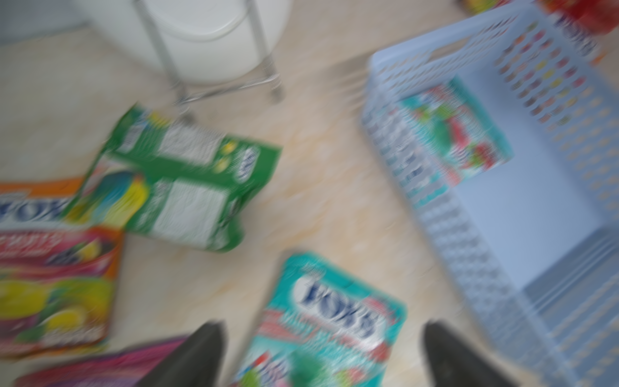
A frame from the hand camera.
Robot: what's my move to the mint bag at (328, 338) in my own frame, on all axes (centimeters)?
right: 1.1 cm; down: 11.2 cm; forward: 6.9 cm

